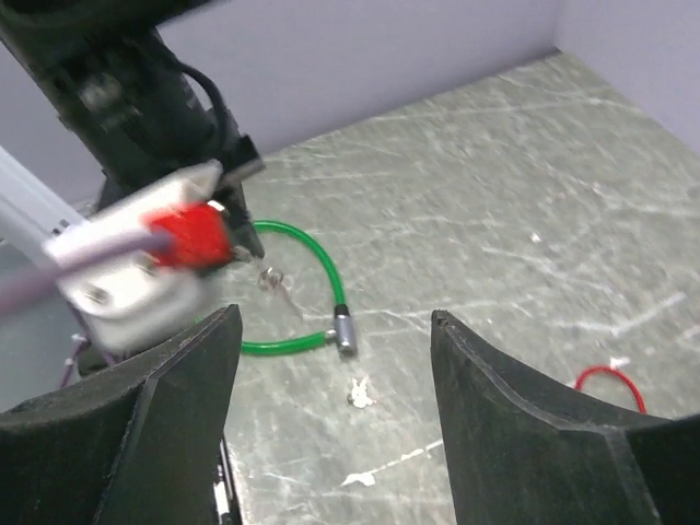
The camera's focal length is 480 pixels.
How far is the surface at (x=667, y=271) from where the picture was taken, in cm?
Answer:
55.3
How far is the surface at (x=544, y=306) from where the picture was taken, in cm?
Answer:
54.9
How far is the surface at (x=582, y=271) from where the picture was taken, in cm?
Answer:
56.8
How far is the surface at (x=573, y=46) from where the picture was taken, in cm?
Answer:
80.6
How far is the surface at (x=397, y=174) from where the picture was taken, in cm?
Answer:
70.0
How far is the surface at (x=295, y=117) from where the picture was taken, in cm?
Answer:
76.9
